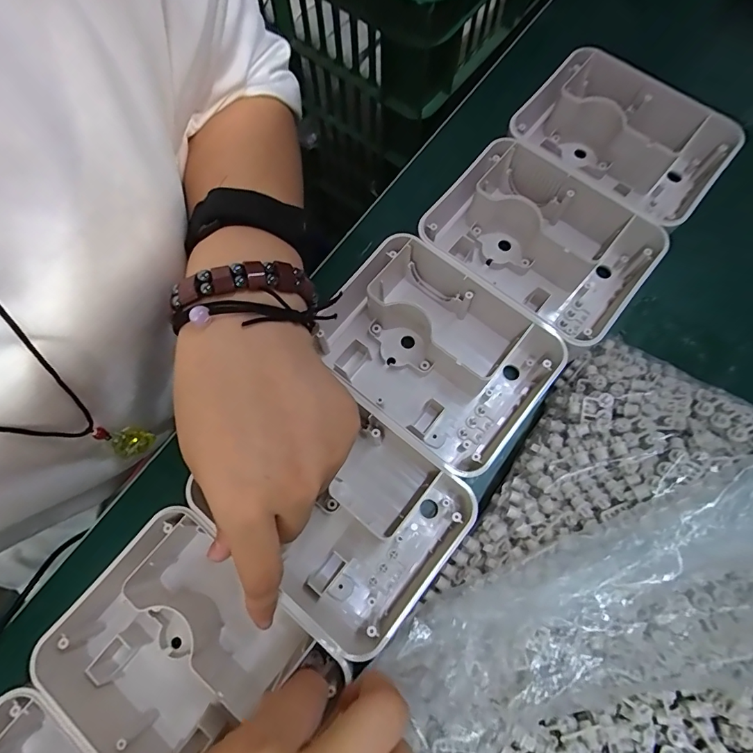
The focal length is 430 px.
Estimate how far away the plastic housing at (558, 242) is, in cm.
28.1
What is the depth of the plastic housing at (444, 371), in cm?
26.0
